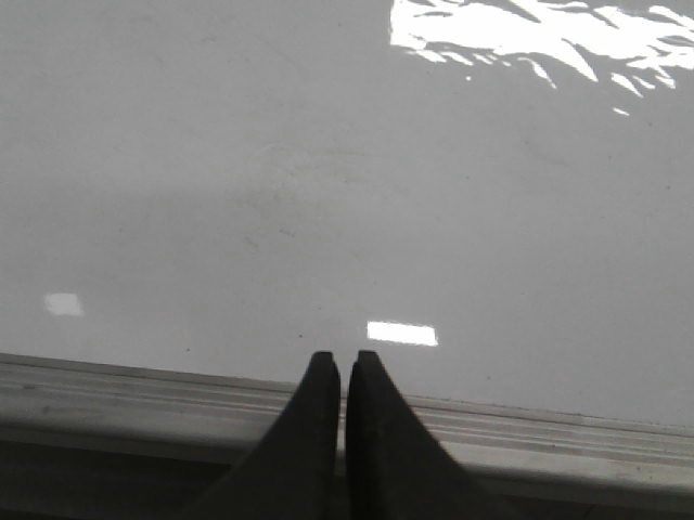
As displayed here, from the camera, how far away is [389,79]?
0.588 feet

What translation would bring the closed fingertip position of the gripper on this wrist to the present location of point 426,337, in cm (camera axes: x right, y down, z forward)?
(2.6, -0.1, 5.9)

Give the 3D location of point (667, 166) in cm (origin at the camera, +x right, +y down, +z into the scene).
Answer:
(10.4, -2.4, 17.7)

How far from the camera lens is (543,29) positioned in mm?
183

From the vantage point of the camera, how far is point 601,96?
17.8 cm

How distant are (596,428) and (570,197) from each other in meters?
0.075

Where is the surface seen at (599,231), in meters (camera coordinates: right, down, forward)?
(0.082, -0.002, 0.175)

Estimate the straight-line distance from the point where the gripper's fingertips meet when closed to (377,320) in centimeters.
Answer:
6.0

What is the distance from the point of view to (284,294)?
17.5cm

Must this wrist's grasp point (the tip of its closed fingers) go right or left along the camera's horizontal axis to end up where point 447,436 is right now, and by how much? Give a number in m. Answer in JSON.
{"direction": "right", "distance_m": 0.032}

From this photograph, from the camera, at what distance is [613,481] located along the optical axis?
0.170m

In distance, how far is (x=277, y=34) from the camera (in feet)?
0.590

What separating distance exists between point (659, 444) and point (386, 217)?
0.113 meters

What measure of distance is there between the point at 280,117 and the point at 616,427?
0.486ft

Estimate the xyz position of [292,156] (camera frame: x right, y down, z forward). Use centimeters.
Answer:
(-1.8, -2.7, 17.8)

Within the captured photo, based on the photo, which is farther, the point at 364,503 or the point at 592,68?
the point at 592,68

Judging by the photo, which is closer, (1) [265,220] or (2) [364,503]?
(2) [364,503]

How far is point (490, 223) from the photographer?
6.92 inches

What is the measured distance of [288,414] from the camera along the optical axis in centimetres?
8.6

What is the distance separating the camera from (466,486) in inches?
2.69

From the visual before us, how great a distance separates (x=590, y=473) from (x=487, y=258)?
0.244 ft

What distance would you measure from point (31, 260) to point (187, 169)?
0.190 feet

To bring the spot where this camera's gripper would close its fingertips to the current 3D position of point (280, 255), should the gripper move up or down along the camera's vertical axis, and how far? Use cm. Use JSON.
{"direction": "up", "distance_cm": 2.8}

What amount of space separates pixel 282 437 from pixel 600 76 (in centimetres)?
16.3
